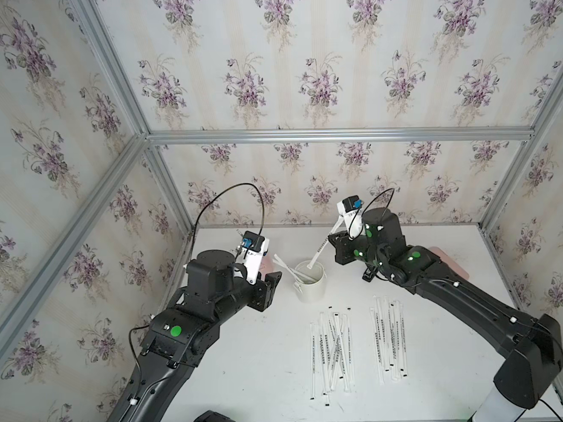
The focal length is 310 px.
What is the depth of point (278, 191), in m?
1.152
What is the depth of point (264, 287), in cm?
57.4
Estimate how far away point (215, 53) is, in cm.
81.8
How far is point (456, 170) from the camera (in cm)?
110.2
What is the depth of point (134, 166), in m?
0.873
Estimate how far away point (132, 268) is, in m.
0.934
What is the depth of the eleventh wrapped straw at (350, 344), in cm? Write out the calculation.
Edge pixels: (347, 307), (353, 381)
Real span ≈ 22.3 cm
Span in the image = √((353 − 347)² + (381 − 307)²) = 74 px
Depth = focal length × real span ÷ span in the image = 310 × 22.3 ÷ 74 = 93.4 cm
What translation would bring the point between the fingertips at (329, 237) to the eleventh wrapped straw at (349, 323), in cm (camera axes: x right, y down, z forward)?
6.1, 25.6, 16.9
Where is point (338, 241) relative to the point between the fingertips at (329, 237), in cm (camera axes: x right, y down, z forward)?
1.8, 1.5, -10.7
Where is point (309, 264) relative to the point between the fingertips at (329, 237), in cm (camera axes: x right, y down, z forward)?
-5.8, 7.2, 10.5
